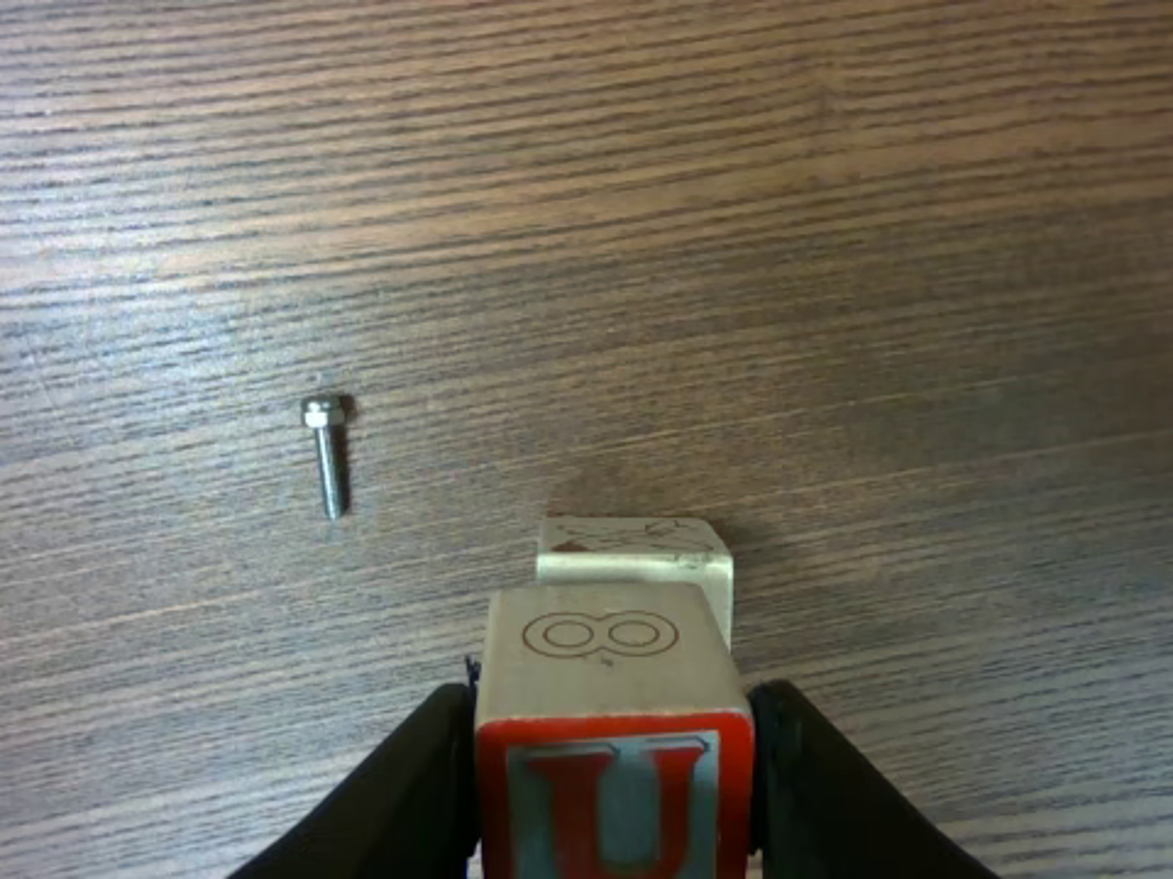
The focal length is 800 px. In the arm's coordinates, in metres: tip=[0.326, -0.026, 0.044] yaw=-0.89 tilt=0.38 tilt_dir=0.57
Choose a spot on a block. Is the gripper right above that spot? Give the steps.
Block: at (612, 719)
Going straight down, the gripper lands at: (618, 722)
Gap right in the picture ≈ -0.001 m
Gap up in the picture ≈ 0.006 m
Picture right, in the arm's axes = (cos(yaw), sin(yaw)) = (cos(-0.89), sin(-0.89)) = (0.629, -0.777)
Picture up, in the arm's axes = (-sin(yaw), cos(yaw)) = (0.777, 0.629)
Move = gap right × picture right + gap up × picture up = -0.001 × (0.629, -0.777) + 0.006 × (0.777, 0.629) = (0.004, 0.005) m
New position = tip + move = (0.326, -0.026) + (0.004, 0.005) = (0.330, -0.021) m
Length of the move = √(0.004² + 0.005²) = 0.006 m
Lined up (within 0.02 m)? 0.006 < 0.02, so yes
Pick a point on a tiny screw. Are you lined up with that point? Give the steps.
Tiny screw: at (323, 406)
Going straight down, the gripper lands at: (618, 722)
Gap right in the picture ≈ -0.052 m
Gap up in the picture ≈ 0.036 m
Picture right, in the arm's axes = (cos(yaw), sin(yaw)) = (cos(-0.89), sin(-0.89)) = (0.629, -0.777)
Picture up, in the arm's axes = (-sin(yaw), cos(yaw)) = (0.777, 0.629)
Move = gap right × picture right + gap up × picture up = -0.052 × (0.629, -0.777) + 0.036 × (0.777, 0.629) = (-0.005, 0.063) m
New position = tip + move = (0.326, -0.026) + (-0.005, 0.063) = (0.321, 0.037) m
Length of the move = √((-0.005)² + 0.063²) = 0.063 m
Lined up (within 0.02 m)? 0.063 ≥ 0.02, so no
